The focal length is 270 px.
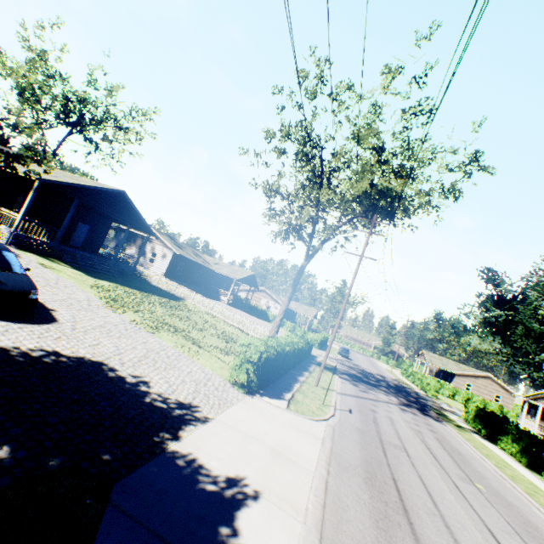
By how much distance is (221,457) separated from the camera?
6520 millimetres

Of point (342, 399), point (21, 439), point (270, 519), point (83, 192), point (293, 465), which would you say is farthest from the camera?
point (83, 192)

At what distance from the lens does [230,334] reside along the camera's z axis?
76.5 feet

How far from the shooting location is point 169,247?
3538cm

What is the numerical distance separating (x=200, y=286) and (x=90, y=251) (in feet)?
61.1

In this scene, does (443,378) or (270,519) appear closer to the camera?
(270,519)

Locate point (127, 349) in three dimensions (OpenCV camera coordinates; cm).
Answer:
(-540, 290, 1013)

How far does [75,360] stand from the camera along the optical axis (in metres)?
7.82

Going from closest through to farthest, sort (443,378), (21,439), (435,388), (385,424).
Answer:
(21,439)
(385,424)
(435,388)
(443,378)

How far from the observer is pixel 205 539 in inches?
169

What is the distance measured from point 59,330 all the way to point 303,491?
352 inches

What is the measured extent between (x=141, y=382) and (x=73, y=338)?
115 inches

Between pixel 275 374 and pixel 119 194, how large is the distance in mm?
18504

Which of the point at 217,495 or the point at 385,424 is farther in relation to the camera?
the point at 385,424

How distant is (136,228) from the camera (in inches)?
962

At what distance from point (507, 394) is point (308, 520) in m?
66.8

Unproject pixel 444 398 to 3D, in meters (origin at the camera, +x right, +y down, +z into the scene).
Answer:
(27.66, 20.19, 43.50)

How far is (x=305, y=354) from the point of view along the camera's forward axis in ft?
86.7

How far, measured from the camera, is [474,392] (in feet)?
175

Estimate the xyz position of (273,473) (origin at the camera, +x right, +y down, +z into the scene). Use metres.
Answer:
(0.03, 4.92, 6.66)

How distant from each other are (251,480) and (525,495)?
562 inches

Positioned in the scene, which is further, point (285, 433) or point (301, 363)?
point (301, 363)

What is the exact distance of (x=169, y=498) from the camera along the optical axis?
15.8ft
